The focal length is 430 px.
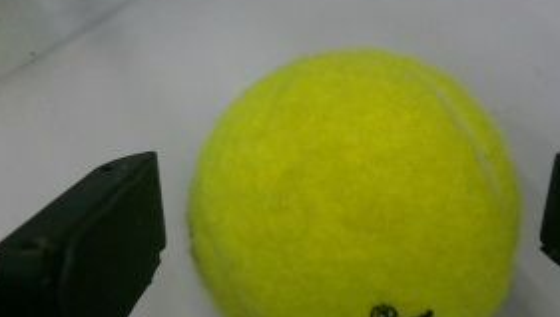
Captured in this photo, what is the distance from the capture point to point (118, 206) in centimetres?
7.7

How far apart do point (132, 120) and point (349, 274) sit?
10.6cm

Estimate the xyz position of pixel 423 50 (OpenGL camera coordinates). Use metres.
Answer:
(0.047, 0.035, -0.138)

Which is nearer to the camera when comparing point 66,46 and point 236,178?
point 236,178

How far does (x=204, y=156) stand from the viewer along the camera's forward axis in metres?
0.081

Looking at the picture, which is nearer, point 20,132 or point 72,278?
point 72,278

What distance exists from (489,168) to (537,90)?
7.8 centimetres

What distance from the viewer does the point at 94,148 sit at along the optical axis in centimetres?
14.4

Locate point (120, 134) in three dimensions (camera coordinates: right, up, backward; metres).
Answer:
(-0.051, 0.008, -0.144)

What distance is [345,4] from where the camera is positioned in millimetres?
148

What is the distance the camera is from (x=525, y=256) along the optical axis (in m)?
0.113

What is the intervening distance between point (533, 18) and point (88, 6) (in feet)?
0.516

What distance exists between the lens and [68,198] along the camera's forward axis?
7.6 centimetres

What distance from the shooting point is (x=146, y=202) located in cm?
8.7

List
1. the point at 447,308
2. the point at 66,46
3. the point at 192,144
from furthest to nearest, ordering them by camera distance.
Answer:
the point at 66,46
the point at 192,144
the point at 447,308

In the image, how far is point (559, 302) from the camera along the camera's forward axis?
0.356 ft

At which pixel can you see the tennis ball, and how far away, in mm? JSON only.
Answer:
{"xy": [355, 216], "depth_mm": 61}

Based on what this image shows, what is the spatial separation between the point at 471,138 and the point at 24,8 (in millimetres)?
170
